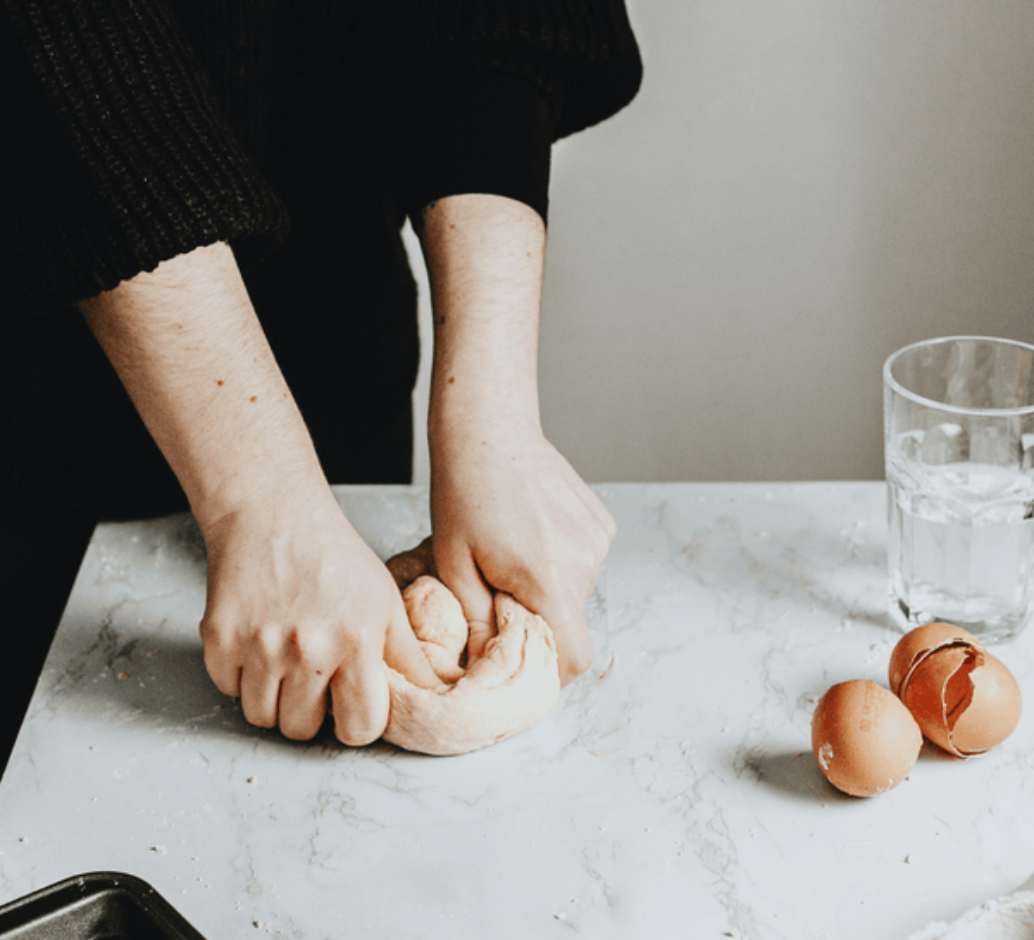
breadth of the empty eggshell at (x=955, y=689): 1.6 inches.
the empty eggshell at (x=955, y=689) tip-to-tip length: 2.3 inches.
straight-line distance the brown eggshell at (x=864, y=739) to the empty eggshell at (x=955, y=689): 2.0 inches.
breadth of the brown eggshell at (x=864, y=739): 1.8 inches.
